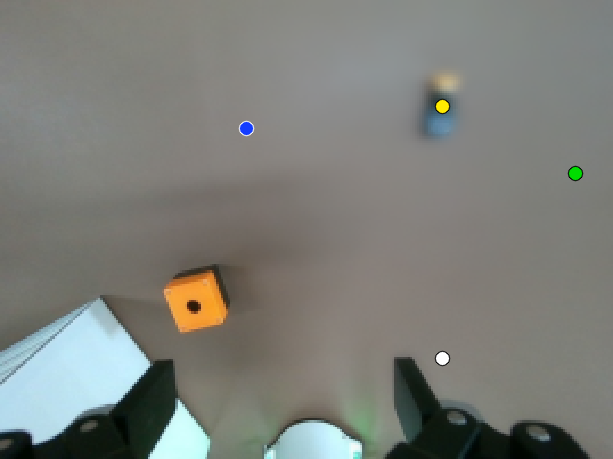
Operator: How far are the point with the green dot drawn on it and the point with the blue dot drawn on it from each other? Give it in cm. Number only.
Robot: 50.7
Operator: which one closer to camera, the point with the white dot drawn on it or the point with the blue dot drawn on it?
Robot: point with the blue dot drawn on it
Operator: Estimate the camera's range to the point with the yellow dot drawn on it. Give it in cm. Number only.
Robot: 51.5
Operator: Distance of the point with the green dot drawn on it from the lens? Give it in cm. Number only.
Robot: 56.6
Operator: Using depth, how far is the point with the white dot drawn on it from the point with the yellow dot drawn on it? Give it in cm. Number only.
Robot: 43.5
